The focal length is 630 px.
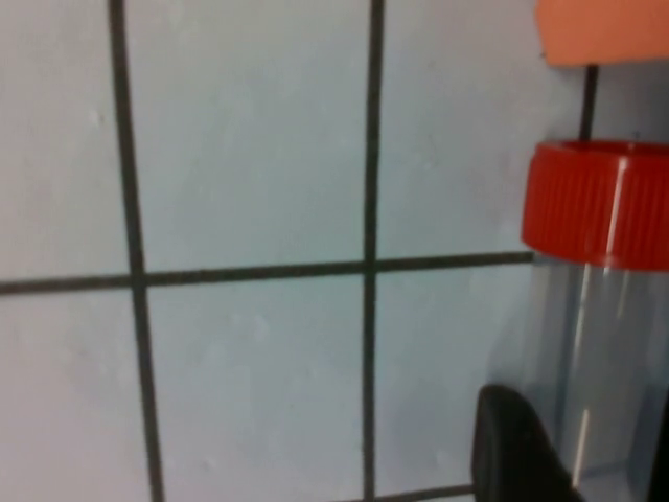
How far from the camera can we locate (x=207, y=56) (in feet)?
0.385

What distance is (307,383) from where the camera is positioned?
138mm

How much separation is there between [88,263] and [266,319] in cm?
3.7

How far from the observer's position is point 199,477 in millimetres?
138

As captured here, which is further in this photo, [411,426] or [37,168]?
[411,426]

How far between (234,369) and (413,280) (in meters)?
0.043

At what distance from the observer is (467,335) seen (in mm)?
141

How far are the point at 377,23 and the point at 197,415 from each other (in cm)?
8.8

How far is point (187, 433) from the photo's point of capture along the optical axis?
136mm

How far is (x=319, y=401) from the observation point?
0.457 feet

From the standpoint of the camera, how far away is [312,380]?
13.8cm

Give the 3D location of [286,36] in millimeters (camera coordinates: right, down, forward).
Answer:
(-7, -42, 119)

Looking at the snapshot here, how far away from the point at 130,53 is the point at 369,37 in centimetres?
4.5

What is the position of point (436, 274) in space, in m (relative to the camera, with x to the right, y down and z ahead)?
(0.024, 0.004, 0.137)

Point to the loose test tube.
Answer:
(596, 335)

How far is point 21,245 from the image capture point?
119 mm

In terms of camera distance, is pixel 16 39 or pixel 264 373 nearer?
pixel 16 39
